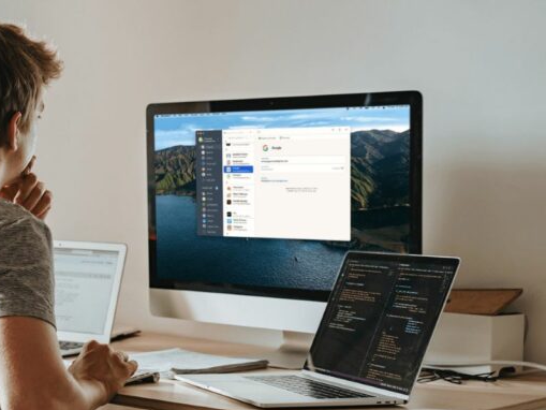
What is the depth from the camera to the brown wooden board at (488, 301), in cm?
180.0
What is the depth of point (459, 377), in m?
1.742
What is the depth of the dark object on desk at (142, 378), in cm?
169.3
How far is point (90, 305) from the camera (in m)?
2.107
